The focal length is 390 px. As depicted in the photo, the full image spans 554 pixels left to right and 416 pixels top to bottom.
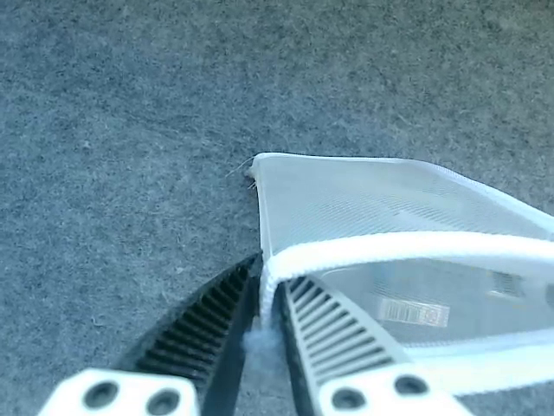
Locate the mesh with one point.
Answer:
[415, 310]

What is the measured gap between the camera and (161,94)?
0.293 meters

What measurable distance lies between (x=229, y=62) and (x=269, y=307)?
229 millimetres

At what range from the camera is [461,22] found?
306mm

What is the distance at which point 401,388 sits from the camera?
7.7 cm

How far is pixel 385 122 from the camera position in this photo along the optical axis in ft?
0.979

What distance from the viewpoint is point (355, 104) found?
298 millimetres

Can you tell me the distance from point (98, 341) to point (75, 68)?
19.8 cm

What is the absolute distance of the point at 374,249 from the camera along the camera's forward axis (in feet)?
0.383

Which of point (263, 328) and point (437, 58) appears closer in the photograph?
point (263, 328)

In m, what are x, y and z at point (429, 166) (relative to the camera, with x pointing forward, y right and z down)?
(0.295, 0.115, -0.030)

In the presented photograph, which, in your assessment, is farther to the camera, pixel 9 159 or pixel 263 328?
pixel 9 159

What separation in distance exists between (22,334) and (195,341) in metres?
0.247

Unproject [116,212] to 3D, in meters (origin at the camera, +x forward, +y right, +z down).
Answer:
(0.285, -0.117, 0.004)

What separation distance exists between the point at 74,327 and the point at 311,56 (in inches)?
10.31

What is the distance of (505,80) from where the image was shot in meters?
0.305

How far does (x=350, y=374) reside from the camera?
82mm

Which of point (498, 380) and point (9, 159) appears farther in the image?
point (9, 159)
